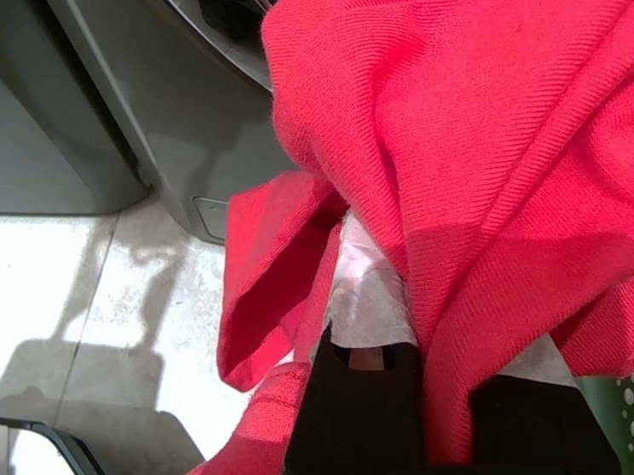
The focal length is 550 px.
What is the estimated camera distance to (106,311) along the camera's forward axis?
0.710m

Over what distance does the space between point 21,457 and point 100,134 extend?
32.2 cm

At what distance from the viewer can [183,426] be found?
646mm

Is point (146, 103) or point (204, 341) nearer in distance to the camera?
point (146, 103)

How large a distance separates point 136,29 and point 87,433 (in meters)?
0.464

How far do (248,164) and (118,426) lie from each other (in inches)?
13.48

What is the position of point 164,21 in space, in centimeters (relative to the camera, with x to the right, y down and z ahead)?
(-10.7, -15.3, 39.2)

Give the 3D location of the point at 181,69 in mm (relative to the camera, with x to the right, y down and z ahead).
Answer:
(-106, -133, 437)

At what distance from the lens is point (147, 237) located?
0.751 meters

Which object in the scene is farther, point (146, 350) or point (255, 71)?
point (146, 350)

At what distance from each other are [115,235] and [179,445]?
287mm

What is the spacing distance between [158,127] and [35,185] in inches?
10.23

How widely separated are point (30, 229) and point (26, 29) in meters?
0.367

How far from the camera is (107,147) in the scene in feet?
2.002

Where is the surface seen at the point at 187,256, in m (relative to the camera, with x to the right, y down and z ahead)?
(-0.169, 0.024, 0.738)

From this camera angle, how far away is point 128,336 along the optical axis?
69.6cm

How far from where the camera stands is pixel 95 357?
0.685 meters

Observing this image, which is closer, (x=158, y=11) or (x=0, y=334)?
(x=158, y=11)

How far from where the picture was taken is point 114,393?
66.7cm

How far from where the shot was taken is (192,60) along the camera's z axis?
0.424m

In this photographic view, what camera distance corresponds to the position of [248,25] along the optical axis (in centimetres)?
37.2
